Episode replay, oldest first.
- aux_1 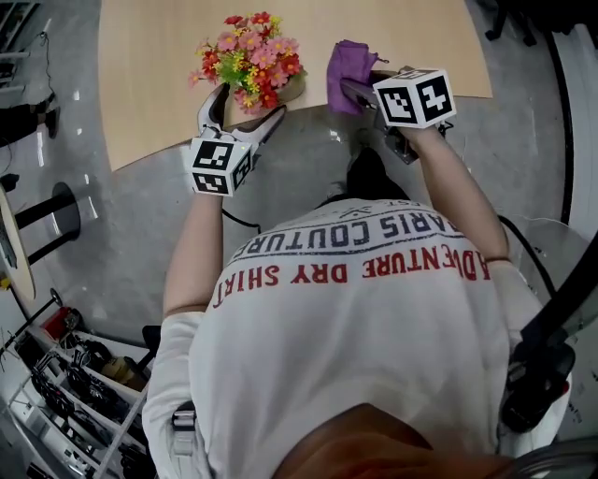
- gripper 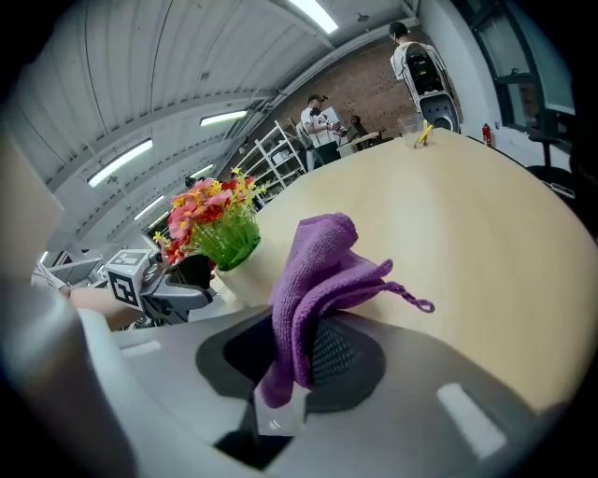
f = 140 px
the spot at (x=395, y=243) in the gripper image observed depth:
19 centimeters
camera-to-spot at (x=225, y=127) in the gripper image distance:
385 centimeters
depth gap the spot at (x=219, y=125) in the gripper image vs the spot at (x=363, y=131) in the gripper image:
99 centimeters
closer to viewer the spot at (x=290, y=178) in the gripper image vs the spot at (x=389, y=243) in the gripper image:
the spot at (x=389, y=243) in the gripper image
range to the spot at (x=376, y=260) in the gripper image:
19 centimeters
